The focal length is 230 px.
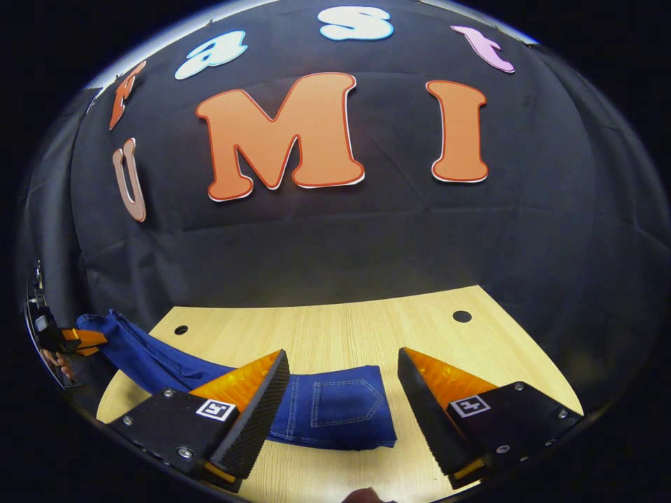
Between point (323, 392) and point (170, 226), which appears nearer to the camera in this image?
point (323, 392)

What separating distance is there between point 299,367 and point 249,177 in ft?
1.59

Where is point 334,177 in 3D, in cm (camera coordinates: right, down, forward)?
(-0.2, -17.5, 44.2)

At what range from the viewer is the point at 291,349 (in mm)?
482

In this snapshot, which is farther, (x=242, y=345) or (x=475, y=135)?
(x=242, y=345)

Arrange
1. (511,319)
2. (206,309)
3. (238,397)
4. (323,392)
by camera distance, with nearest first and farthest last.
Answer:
1. (238,397)
2. (323,392)
3. (511,319)
4. (206,309)

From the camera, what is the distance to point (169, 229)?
0.49m

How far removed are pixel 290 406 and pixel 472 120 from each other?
29.46 inches

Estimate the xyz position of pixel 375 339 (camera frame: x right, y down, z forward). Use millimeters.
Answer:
(98, 242, 498)

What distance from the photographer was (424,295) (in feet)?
2.11

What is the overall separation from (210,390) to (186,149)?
547 mm

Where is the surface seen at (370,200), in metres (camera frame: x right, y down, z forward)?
(0.077, -0.128, 0.472)

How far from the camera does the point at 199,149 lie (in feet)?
1.27

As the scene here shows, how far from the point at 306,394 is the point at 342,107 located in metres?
0.61

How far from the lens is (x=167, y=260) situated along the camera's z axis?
0.55m

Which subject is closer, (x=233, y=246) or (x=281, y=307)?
(x=233, y=246)

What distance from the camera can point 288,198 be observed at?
466 millimetres

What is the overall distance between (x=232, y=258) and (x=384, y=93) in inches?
22.78

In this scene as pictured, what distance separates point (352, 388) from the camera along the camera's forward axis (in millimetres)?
316

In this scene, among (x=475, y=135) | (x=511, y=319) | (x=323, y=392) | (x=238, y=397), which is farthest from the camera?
(x=511, y=319)

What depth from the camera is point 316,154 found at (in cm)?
41.3

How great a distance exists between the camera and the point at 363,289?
2.029 feet

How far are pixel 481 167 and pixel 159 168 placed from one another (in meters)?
0.80
